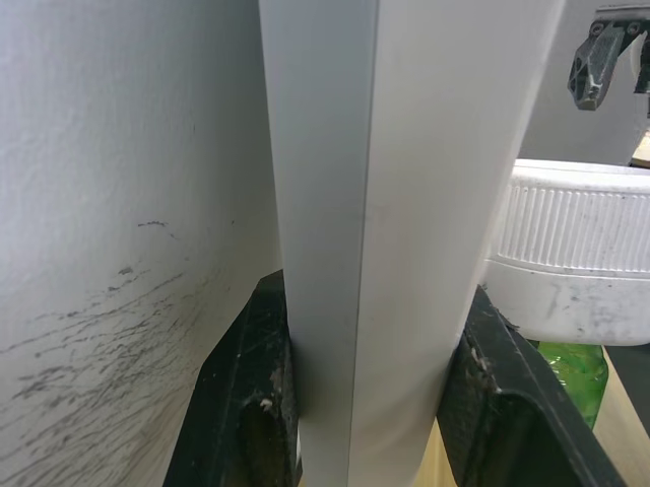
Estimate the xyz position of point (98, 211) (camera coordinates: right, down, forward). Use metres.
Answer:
(-0.037, -0.005, 0.064)

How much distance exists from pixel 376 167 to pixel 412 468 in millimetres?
73

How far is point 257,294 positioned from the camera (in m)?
0.08

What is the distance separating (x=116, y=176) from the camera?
0.212ft

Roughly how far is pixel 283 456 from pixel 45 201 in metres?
0.05

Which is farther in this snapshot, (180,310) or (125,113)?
(180,310)

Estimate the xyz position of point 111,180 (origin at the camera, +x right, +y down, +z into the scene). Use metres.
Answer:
(-0.035, -0.010, 0.064)

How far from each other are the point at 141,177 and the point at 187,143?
0.45 inches

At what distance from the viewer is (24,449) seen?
63mm

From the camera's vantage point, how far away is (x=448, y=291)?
5.7 cm

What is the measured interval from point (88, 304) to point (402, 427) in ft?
0.20

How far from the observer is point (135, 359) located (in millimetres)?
79

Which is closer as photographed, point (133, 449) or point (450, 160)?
point (450, 160)

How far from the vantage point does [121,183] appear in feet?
0.22

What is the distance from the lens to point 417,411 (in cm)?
7.1

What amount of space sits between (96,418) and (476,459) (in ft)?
0.22

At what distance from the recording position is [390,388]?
0.07m

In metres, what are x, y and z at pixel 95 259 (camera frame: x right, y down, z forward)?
(-0.038, 0.003, 0.066)

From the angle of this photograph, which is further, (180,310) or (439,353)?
(180,310)

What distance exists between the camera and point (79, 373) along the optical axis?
68mm
